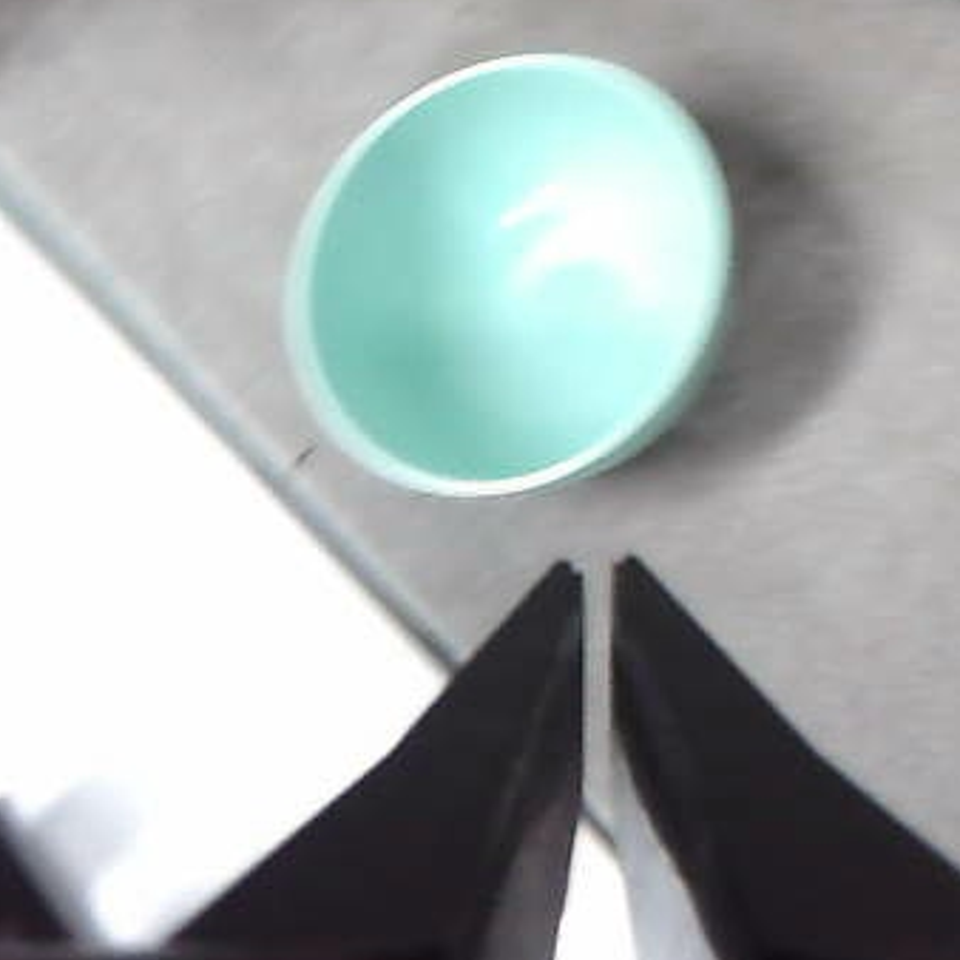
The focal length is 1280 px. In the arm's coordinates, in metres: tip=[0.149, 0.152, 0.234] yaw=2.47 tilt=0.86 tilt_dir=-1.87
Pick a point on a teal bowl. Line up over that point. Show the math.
Teal bowl: pixel (515, 248)
Where the gripper would land: (934, 757)
Gap right in the picture ≈ -0.107 m
Gap up in the picture ≈ 0.145 m
Picture right, in the arm's axes = (cos(yaw), sin(yaw)) = (cos(2.47), sin(2.47)) = (-0.783, 0.622)
Picture up, in the arm's axes = (-sin(yaw), cos(yaw)) = (-0.622, -0.783)
Move = gap right × picture right + gap up × picture up = -0.107 × (-0.783, 0.622) + 0.145 × (-0.622, -0.783) = (-0.006, -0.180) m
New position = tip + move = (0.149, 0.152) + (-0.006, -0.180) = (0.143, -0.028) m
Distance to move = √((-0.006)² + (-0.180)²) = 0.180 m
Lined up already (within 0.02 m)? 0.180 ≥ 0.02, so no
